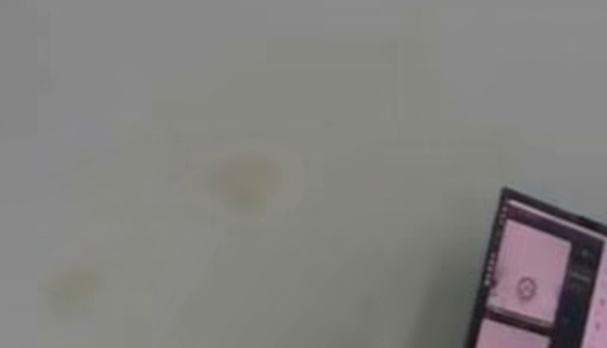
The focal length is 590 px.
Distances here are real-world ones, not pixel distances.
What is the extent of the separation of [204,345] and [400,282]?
279mm

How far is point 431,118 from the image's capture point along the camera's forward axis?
2.712ft

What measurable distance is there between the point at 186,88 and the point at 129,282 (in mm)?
245

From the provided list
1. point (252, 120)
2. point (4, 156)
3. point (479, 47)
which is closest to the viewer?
point (4, 156)

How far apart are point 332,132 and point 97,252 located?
0.33 meters

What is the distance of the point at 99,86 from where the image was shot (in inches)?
27.13

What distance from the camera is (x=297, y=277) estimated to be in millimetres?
755

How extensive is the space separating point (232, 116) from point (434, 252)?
1.096 ft

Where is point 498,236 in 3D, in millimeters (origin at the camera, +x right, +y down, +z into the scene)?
(245, 80, 751)

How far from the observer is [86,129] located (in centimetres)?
68.2

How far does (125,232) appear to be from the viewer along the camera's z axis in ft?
2.26

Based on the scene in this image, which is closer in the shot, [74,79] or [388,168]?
[74,79]

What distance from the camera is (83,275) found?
0.67 metres

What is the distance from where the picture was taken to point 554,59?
89.3 centimetres

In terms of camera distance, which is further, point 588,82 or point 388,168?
point 588,82

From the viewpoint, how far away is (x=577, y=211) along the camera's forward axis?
0.90 m

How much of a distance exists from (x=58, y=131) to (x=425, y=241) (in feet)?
1.63

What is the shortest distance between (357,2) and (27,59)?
1.367ft

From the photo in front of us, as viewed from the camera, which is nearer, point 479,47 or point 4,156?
point 4,156

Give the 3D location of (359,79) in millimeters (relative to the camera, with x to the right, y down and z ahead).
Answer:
(72, -122, 795)

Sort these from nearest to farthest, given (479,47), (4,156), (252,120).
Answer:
(4,156) → (252,120) → (479,47)

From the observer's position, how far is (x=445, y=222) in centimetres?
82.8

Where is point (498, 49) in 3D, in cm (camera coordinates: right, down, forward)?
(27.3, -17.3, 86.4)
